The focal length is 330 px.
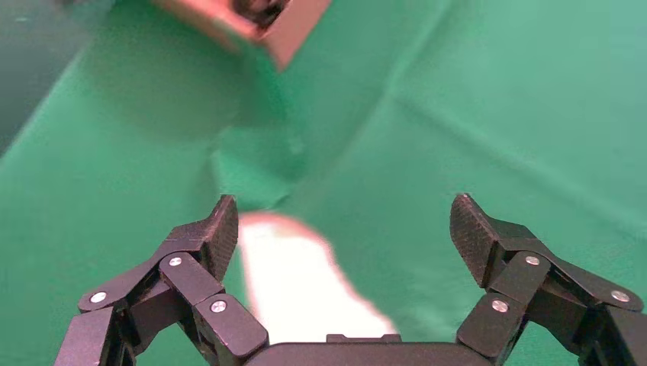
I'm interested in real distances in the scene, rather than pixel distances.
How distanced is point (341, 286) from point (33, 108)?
302 millimetres

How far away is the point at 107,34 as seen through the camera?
283mm

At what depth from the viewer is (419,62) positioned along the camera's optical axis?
23.7 centimetres

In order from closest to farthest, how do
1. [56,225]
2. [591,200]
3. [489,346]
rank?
1. [489,346]
2. [591,200]
3. [56,225]

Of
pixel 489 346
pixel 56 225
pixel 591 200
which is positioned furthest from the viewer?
pixel 56 225

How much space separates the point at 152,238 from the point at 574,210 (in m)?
0.293

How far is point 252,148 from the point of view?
0.247 meters

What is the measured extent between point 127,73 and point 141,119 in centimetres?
4.4

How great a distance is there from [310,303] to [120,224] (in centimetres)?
16.1

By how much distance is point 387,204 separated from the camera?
22.7cm

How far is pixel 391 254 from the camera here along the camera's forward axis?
22.3 cm

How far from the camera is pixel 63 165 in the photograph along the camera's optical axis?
0.272 metres

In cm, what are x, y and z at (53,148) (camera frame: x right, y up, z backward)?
(-22.7, 3.3, -27.6)

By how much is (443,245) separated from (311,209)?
0.302 ft

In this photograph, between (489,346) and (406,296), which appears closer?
(489,346)

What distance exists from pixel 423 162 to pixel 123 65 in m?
0.256

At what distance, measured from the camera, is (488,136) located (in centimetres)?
22.3

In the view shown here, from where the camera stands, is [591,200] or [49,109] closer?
[591,200]

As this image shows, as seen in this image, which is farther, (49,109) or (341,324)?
(49,109)

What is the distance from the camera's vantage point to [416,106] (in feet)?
0.766

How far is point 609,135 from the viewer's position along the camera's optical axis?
0.212 m

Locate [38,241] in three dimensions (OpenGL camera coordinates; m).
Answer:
(-0.231, -0.044, -0.266)

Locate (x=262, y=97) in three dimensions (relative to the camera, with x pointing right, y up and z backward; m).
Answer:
(-0.047, 0.068, -0.252)
